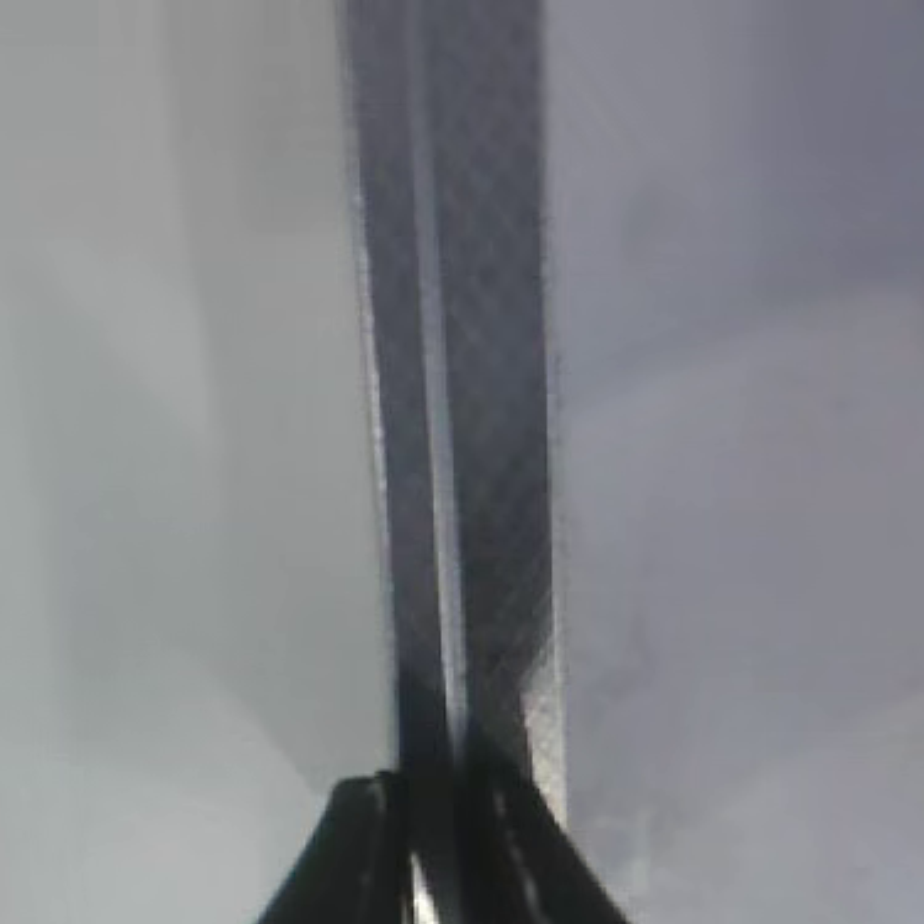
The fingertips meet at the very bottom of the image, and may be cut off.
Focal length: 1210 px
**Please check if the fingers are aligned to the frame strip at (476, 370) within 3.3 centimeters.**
No

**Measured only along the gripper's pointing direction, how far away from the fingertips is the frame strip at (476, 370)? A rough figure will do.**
1 centimeter

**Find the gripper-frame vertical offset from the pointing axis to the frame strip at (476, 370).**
5.1 centimeters up

